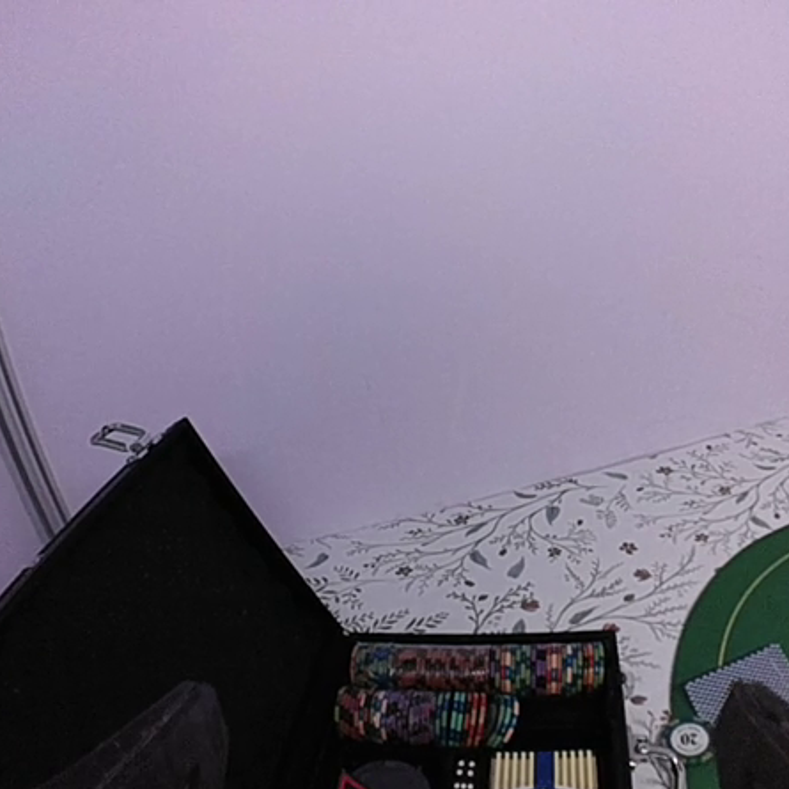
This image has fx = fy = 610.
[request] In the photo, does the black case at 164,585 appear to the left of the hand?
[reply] Yep.
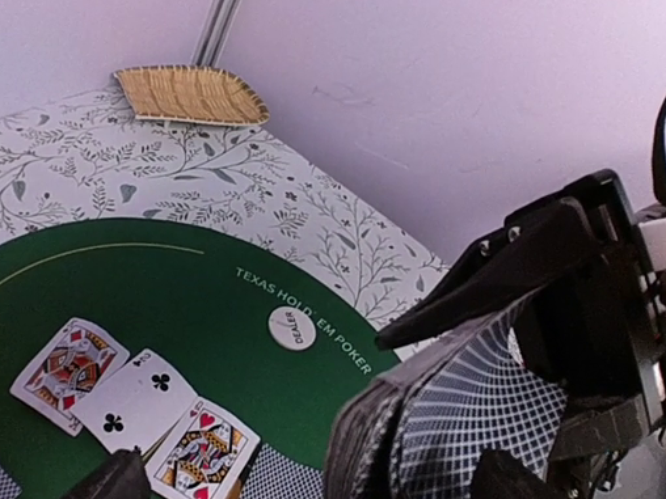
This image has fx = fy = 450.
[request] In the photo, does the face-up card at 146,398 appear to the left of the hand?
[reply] Yep.
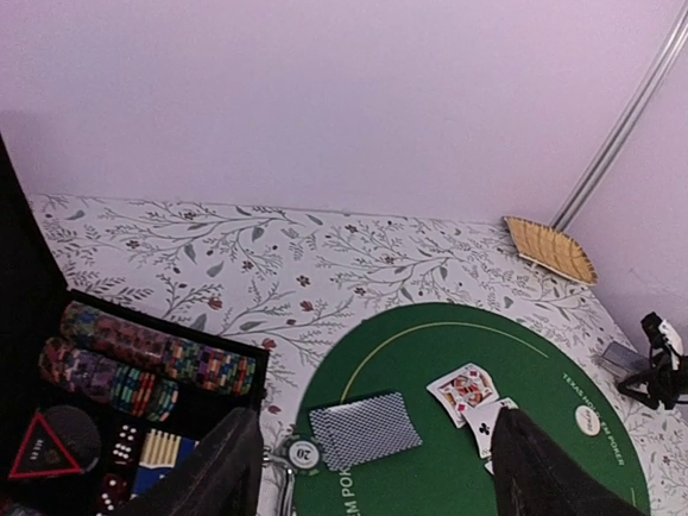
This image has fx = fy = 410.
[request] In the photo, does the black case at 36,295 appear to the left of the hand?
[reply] Yep.
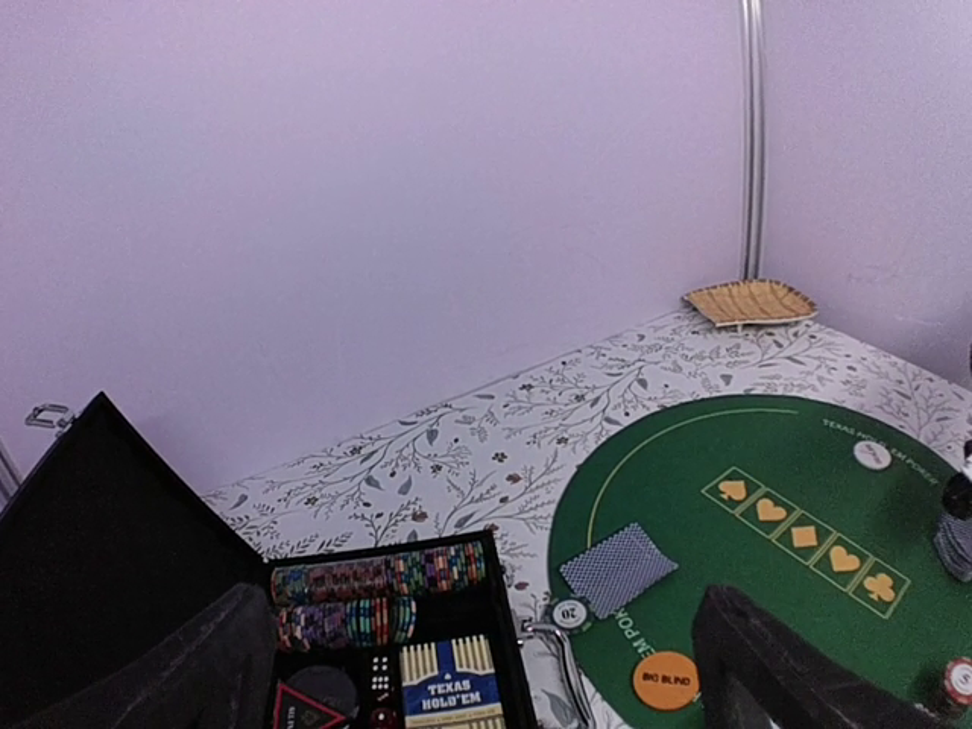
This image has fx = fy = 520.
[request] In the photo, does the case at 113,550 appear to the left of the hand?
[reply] Yep.
